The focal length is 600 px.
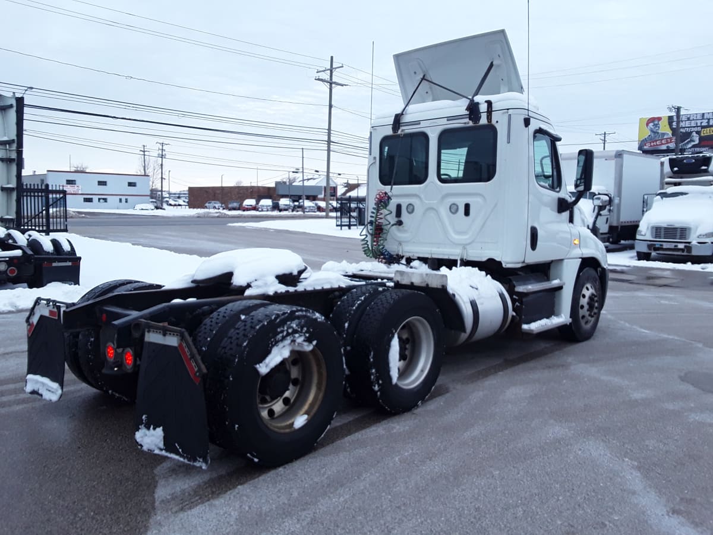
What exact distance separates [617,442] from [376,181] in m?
4.05

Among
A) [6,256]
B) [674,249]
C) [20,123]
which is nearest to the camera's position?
[6,256]

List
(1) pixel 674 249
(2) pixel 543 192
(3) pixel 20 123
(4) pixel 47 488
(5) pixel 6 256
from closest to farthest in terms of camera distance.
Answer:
(4) pixel 47 488 → (2) pixel 543 192 → (5) pixel 6 256 → (3) pixel 20 123 → (1) pixel 674 249

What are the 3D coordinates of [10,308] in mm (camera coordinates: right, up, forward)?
(-5193, -620, 9008)

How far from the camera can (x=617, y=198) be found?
21.6m

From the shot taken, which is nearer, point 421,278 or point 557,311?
point 421,278

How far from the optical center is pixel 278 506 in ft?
10.9

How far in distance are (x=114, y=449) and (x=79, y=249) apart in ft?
46.1

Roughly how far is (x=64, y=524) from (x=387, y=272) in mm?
3907

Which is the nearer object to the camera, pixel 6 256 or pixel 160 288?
pixel 160 288

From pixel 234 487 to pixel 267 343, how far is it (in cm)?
87

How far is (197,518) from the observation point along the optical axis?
126 inches

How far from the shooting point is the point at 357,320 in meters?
4.62

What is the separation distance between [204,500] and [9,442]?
5.70ft

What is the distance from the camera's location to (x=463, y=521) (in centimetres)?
322

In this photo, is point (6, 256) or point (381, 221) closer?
point (381, 221)

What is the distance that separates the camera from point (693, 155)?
20.5 metres

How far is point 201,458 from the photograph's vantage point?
3.28 metres

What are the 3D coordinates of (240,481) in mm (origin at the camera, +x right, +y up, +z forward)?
(-699, -1289, 3613)

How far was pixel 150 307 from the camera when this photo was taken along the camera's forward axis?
4.44 meters

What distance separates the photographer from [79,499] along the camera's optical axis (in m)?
3.38

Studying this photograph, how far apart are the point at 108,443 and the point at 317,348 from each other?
5.32 feet

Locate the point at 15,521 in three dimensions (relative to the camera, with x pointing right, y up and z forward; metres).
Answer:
(-1.79, -1.33, 3.15)
